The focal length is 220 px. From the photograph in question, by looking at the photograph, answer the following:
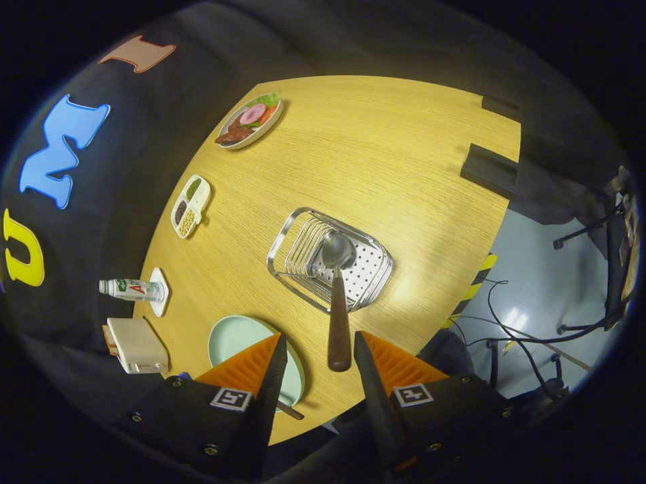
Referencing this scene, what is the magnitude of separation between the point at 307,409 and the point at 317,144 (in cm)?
53.2

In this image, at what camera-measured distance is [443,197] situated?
0.838 feet

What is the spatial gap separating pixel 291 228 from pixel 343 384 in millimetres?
276

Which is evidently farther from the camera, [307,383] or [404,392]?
[307,383]

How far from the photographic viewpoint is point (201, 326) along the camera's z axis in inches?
15.00

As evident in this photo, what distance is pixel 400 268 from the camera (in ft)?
0.835

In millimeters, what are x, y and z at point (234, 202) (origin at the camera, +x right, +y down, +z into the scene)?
(-192, -100, 447)

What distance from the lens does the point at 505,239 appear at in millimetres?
819

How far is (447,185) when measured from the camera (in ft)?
0.844

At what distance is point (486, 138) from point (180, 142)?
899 millimetres

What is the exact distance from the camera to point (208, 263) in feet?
1.392

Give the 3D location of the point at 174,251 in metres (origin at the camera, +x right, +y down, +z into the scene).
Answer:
(-0.417, 0.025, 0.520)

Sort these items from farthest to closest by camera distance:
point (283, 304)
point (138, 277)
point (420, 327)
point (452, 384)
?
point (138, 277)
point (283, 304)
point (420, 327)
point (452, 384)

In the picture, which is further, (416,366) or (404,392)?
(416,366)

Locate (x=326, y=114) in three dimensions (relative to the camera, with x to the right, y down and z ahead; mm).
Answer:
(9, -334, 424)

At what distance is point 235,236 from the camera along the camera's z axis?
0.407 metres

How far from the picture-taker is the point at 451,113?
28.5 cm

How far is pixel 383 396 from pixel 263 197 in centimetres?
40.5

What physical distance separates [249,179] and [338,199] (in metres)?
0.239

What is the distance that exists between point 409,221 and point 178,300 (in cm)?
54.0

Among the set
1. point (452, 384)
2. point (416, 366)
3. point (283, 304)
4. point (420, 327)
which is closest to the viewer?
point (452, 384)

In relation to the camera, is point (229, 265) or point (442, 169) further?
point (229, 265)

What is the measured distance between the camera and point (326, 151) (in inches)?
14.84
